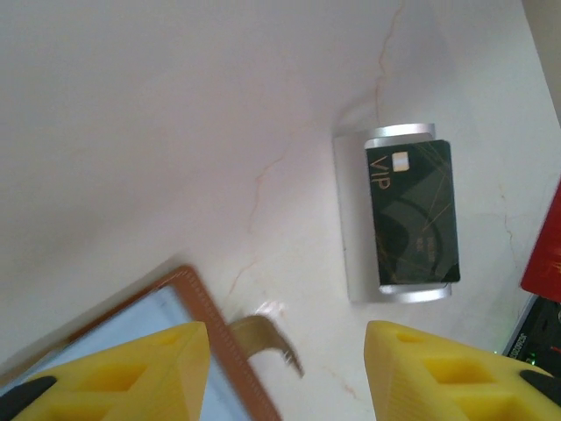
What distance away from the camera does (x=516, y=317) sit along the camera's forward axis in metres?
0.347

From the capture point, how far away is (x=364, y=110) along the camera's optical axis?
243mm

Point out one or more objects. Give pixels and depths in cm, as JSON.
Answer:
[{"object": "silver tray", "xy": [355, 267], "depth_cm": 22.0}, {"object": "dark credit card marked VIP", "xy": [412, 215], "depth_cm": 20.6}]

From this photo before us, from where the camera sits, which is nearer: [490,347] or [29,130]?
[29,130]

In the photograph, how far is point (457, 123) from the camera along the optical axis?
30.7 cm

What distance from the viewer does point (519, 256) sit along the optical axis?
357 millimetres

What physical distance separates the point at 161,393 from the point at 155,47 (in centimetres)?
15.9

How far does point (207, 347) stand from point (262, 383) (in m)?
0.109

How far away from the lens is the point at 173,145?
0.555 feet

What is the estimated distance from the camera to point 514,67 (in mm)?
375

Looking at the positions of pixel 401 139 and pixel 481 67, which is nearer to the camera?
pixel 401 139

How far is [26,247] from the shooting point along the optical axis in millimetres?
135

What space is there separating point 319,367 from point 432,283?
8.5cm

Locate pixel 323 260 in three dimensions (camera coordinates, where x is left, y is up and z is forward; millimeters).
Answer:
(-26, -32, 215)

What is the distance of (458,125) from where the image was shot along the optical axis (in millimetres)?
308

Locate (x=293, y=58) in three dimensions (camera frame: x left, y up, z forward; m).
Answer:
(-0.008, 0.093, 0.212)

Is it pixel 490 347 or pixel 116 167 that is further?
pixel 490 347

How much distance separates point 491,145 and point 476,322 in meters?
0.171
